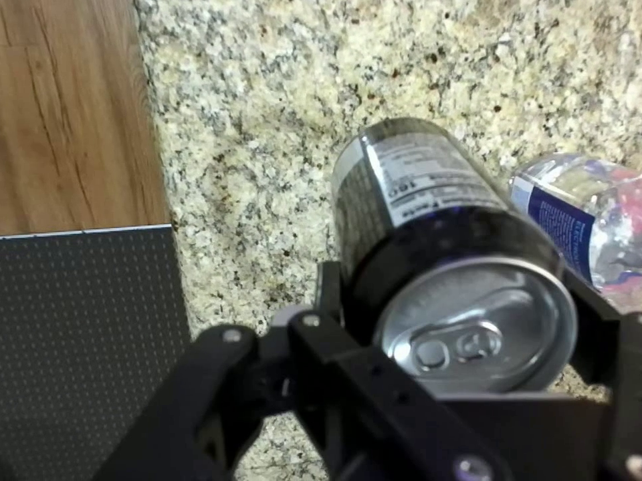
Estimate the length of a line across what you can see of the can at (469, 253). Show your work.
Real size: about 6.0 cm
Opposite edges: (342, 265), (554, 246)
Size in the image = sqrt((554 - 342)^2 + (265 - 246)^2) = 213 px
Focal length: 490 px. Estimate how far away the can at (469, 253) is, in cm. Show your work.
Depth = focal length * real size / size in the image = 490 * 6.0 / 213 = 13.8 cm
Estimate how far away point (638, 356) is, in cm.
10.0
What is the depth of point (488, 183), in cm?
15.4
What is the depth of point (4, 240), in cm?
116.9
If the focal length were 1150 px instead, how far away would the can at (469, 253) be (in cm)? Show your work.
Depth = focal length * real size / size in the image = 1150 * 6.0 / 213 = 32.4 cm
